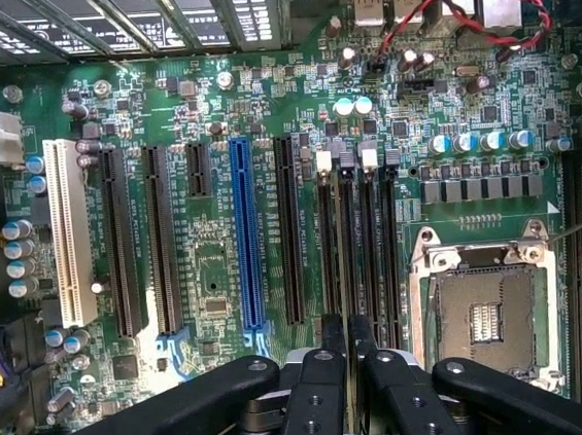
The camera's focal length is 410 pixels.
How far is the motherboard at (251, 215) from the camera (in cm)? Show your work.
Physical size ≈ 27.0 cm
Edge pixels: (19, 231), (563, 194)
Size in pixels = √((563 − 19)² + (231 − 194)²) = 545 px
Distance = focal length × physical size ÷ size in pixels = 410 × 27.0 ÷ 545 = 20.3 cm
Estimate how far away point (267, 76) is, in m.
0.197
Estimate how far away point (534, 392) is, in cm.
9.0
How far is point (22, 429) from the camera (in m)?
0.181
